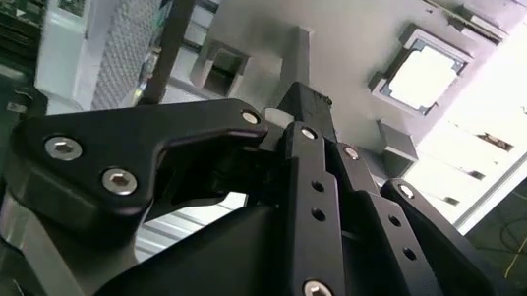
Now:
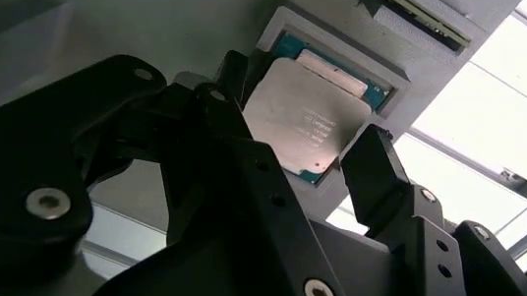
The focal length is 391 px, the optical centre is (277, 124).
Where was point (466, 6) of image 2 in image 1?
[499, 23]
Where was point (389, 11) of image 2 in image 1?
[467, 29]
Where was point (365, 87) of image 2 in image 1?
[453, 62]
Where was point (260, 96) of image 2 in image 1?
[403, 69]
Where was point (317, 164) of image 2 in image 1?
[427, 102]
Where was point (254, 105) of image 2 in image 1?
[400, 74]
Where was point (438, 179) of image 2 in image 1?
[485, 111]
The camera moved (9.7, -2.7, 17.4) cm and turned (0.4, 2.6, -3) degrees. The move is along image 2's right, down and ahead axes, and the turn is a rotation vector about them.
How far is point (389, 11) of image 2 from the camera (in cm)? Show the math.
In image 1: (467, 29)
Lens distortion: small
Corrected for the turn = (467, 29) rotated by (-0.4, -2.6, 3) degrees = (450, 43)
Disparity in x = 450 − 389 = 61 px
Pixels from centre = 450 − 277 = 173 px
Depth = (focal length × move right − pixels from centre × move ahead) ÷ disparity = (391 × 9.7 − 173 × 17.4) ÷ 61 = (3792.7 − 3010.2) ÷ 61 = 782.5 ÷ 61 = 12.8 cm
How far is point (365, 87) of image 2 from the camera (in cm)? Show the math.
In image 1: (453, 62)
Lens distortion: small
Corrected for the turn = (453, 62) rotated by (-0.4, -2.6, 3) degrees = (435, 75)
Disparity in x = 435 − 365 = 70 px
Pixels from centre = 435 − 277 = 158 px
Depth = (focal length × move right − pixels from centre × move ahead) ÷ disparity = (391 × 9.7 − 158 × 17.4) ÷ 70 = (3792.7 − 2749.2) ÷ 70 = 1043.5 ÷ 70 = 14.9 cm
